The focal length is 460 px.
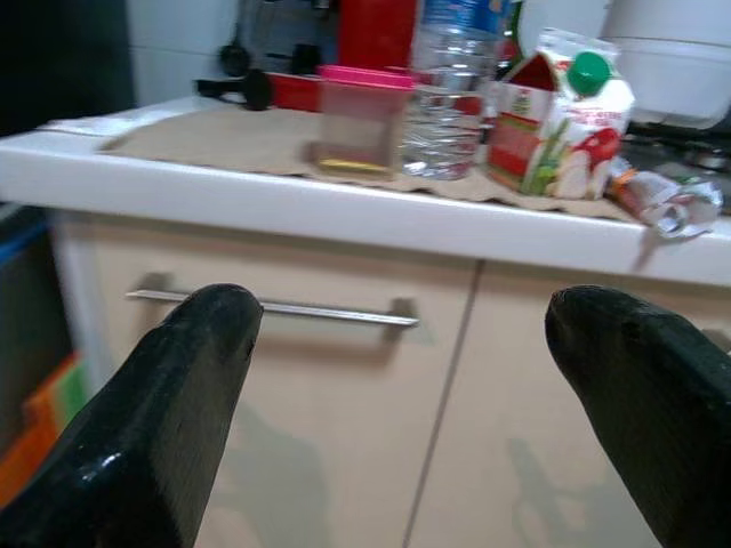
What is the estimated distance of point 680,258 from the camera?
30.6cm

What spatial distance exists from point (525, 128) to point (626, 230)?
100mm

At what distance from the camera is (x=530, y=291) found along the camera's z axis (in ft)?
1.097

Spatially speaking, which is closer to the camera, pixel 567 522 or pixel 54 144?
pixel 54 144

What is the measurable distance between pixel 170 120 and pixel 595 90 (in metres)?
0.338

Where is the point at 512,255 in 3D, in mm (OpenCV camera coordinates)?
(98, -7, 309)

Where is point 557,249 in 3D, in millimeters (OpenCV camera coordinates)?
(128, -11, 306)

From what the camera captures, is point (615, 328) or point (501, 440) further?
point (501, 440)

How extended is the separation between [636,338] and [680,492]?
0.88 inches

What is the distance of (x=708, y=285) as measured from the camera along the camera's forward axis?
32.6 cm

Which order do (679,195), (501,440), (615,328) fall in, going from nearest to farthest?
(615,328)
(679,195)
(501,440)

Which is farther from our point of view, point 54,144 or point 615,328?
point 54,144

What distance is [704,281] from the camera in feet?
1.029

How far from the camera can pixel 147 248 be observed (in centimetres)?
32.4

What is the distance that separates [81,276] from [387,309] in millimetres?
228

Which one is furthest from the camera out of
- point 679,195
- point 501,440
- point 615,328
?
point 501,440

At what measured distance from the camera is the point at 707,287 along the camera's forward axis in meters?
0.326

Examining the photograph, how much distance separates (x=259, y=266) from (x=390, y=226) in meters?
0.099

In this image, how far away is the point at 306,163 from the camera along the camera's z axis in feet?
1.057

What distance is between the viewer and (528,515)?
43.9 centimetres

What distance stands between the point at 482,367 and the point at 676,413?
31.0cm

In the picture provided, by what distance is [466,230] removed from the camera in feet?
0.994

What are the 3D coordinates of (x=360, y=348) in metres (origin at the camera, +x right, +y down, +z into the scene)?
(-0.005, 0.065, 0.358)
